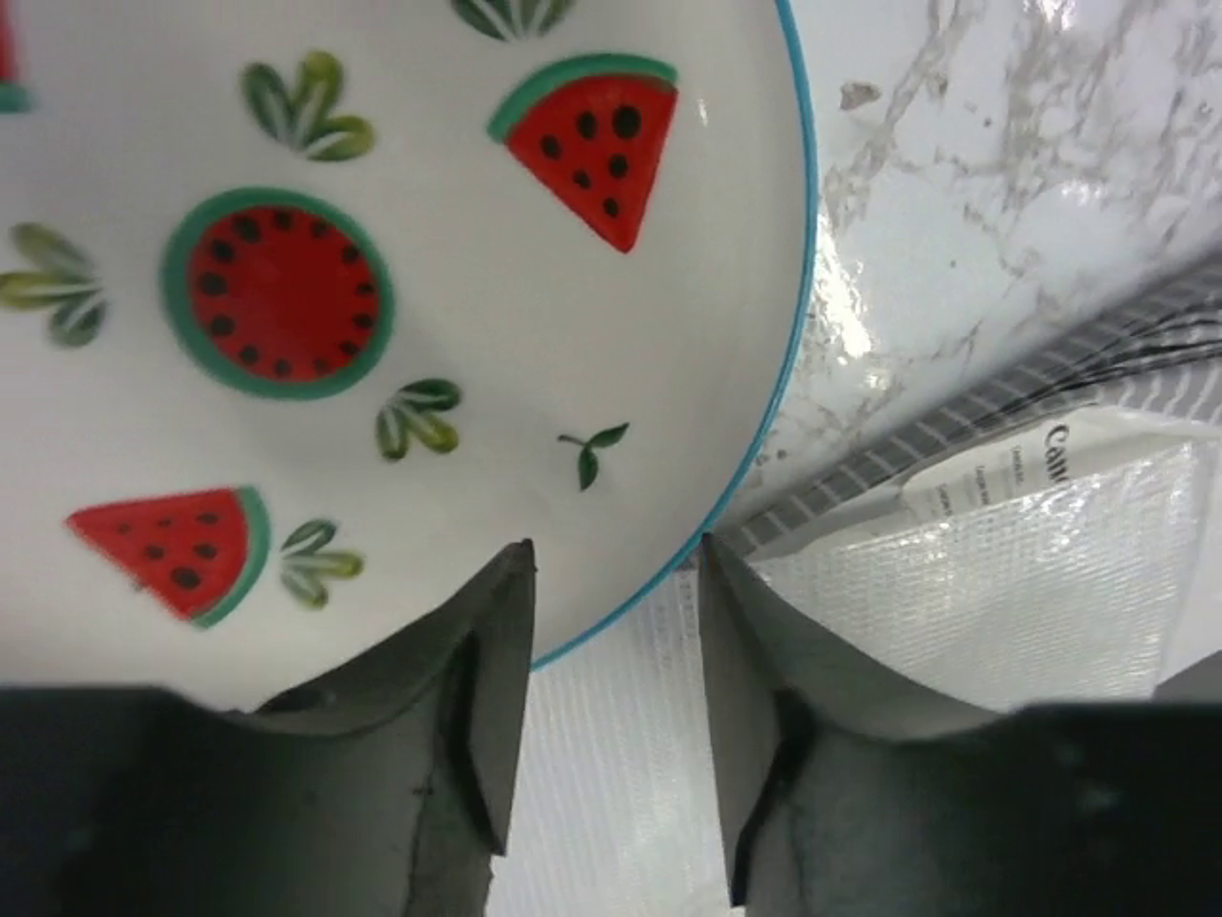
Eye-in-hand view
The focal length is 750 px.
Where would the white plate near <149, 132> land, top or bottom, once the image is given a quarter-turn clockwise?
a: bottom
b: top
b: top
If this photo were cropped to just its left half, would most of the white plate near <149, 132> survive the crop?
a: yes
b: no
a: yes
